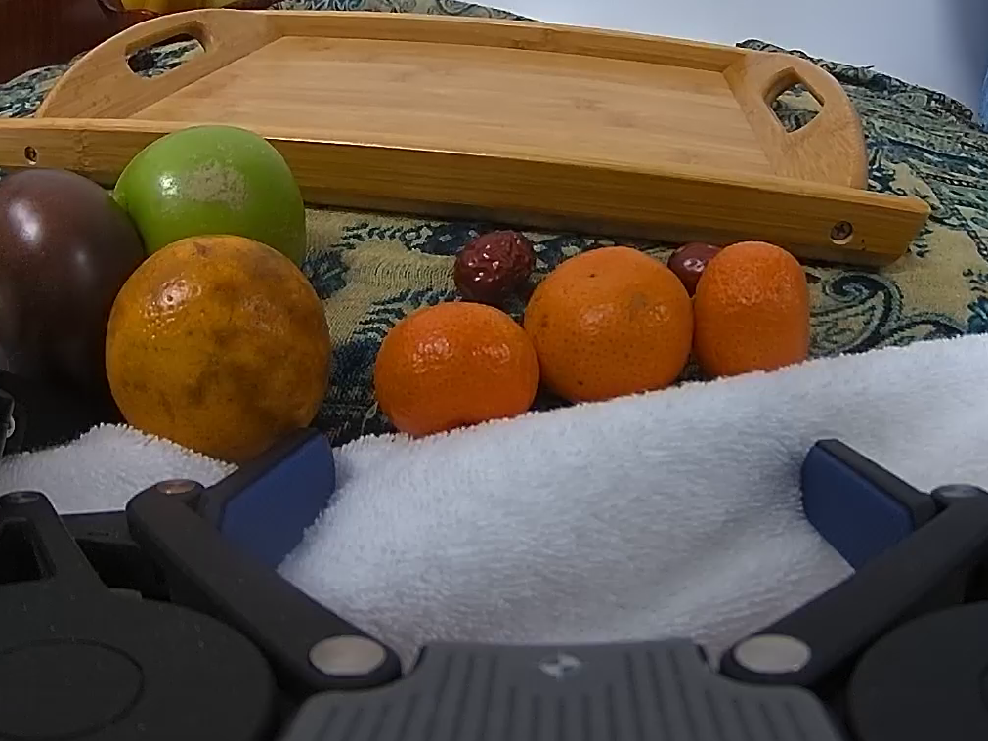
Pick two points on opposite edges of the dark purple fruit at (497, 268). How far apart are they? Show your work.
Real span ≈ 2.3 cm
Opposite edges: (454, 268), (533, 268)
Apparent span = 533 - 454 = 79 px
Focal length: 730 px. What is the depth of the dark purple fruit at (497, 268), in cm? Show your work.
Depth = focal length × real span / apparent span = 730 × 2.3 / 79 = 21.3 cm
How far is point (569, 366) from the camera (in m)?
0.167
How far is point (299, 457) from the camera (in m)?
0.121
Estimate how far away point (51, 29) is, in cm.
55.0
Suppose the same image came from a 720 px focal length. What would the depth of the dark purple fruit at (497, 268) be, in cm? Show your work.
Depth = focal length × real span / apparent span = 720 × 2.3 / 79 = 21.0 cm
